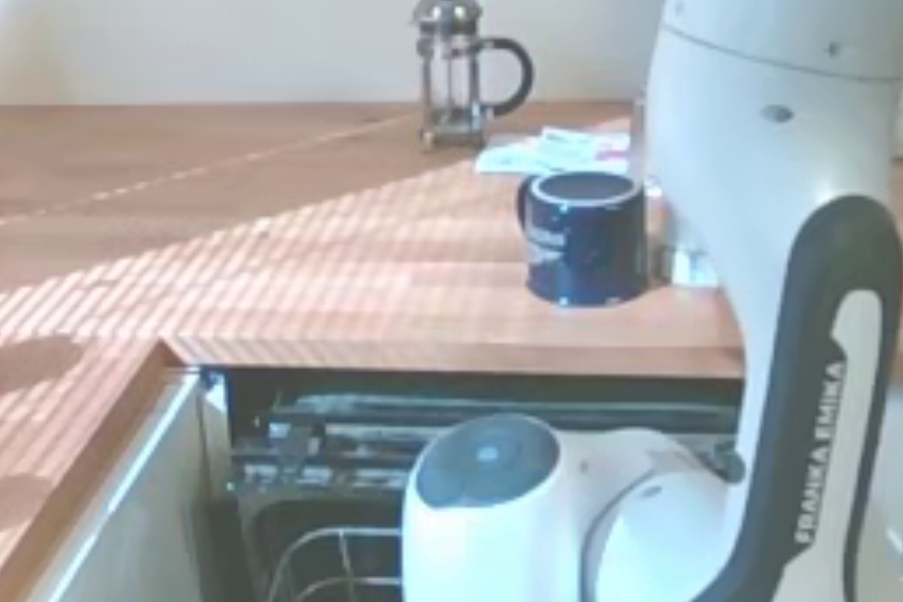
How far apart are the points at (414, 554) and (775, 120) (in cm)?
26.9
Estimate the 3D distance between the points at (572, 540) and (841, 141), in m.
0.230
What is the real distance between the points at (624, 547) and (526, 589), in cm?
5.0
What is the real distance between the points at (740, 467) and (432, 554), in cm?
16.9
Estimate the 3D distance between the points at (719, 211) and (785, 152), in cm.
3.3
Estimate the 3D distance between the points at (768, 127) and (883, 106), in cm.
5.3
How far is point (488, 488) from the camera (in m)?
0.634
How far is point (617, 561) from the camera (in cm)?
64.0
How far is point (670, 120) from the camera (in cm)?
55.0
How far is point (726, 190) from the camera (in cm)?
53.8
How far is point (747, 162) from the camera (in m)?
0.534
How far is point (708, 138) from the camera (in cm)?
53.9
